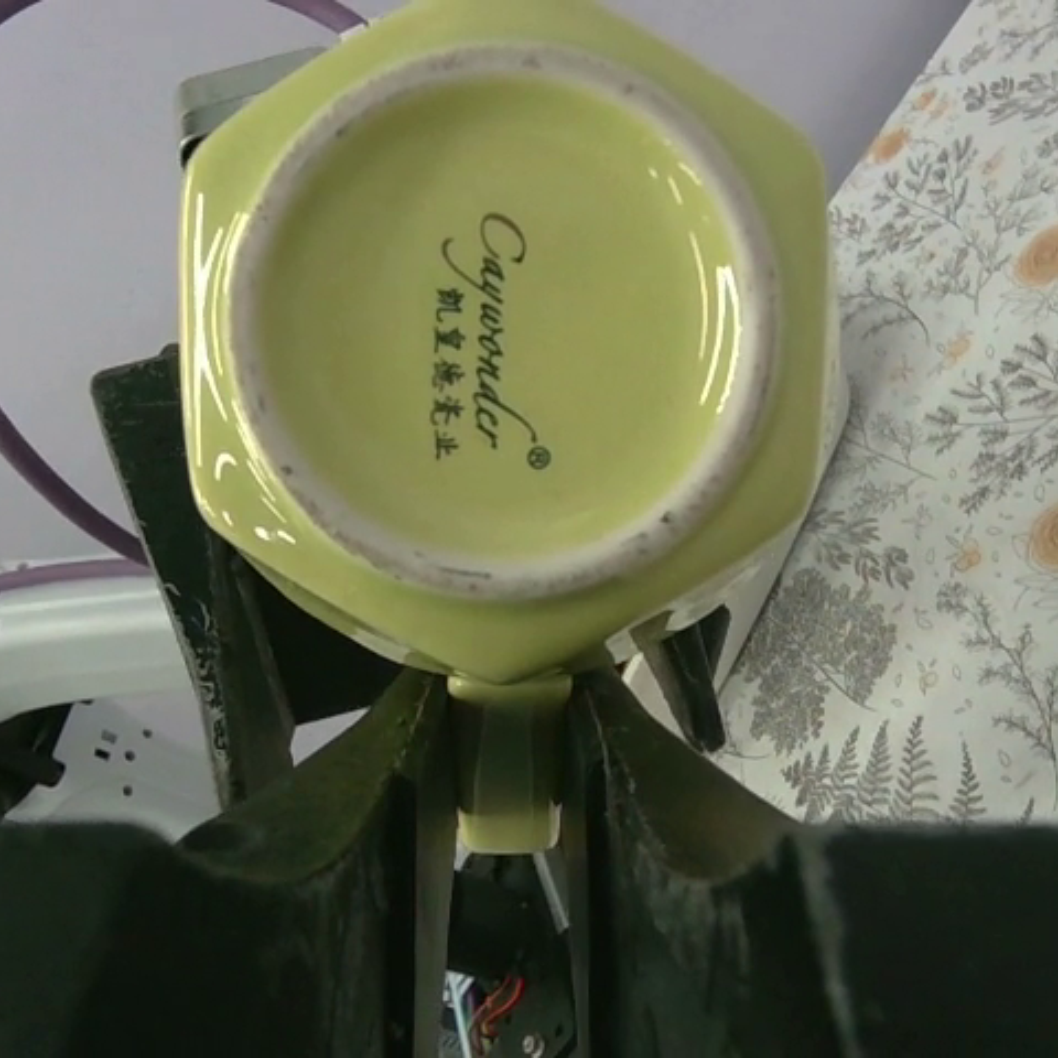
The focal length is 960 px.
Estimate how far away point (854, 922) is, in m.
0.031
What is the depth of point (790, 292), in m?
0.075
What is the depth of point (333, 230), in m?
0.076
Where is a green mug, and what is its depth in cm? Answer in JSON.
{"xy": [516, 386], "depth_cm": 7.7}
